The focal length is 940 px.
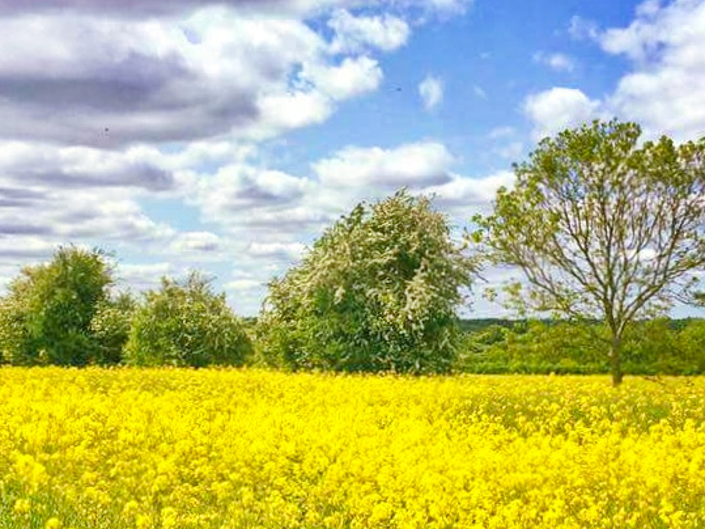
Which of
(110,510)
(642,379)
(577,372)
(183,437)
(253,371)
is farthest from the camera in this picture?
(577,372)

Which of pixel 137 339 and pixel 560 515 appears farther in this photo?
pixel 137 339

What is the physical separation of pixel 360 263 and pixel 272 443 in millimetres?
16463

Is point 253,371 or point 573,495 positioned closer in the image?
point 573,495

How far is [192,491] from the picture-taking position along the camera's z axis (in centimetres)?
824

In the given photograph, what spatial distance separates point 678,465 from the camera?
9.55 metres

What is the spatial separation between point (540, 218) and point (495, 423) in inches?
489

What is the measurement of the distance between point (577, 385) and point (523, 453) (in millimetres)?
14875

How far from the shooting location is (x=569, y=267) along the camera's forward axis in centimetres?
2501

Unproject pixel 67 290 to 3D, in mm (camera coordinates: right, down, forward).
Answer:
(-9752, 868, 31443)

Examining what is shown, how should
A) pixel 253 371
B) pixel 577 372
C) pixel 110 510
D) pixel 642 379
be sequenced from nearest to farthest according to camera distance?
pixel 110 510
pixel 253 371
pixel 642 379
pixel 577 372

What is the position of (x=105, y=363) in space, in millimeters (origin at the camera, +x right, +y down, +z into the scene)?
(-8385, 3347, 31131)

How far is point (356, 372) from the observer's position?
85.4 ft

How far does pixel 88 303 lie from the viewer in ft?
105

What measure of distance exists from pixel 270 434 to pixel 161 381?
808 cm

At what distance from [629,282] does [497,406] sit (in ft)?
36.9

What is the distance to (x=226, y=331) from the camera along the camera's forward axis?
29500 millimetres

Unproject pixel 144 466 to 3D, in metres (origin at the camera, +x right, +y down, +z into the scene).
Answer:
(-2.05, 2.00, 9.04)

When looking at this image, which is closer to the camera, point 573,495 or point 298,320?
point 573,495

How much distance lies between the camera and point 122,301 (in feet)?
106

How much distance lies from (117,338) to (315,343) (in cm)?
820

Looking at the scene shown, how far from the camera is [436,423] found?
42.3 ft

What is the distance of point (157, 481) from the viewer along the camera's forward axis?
8086 millimetres
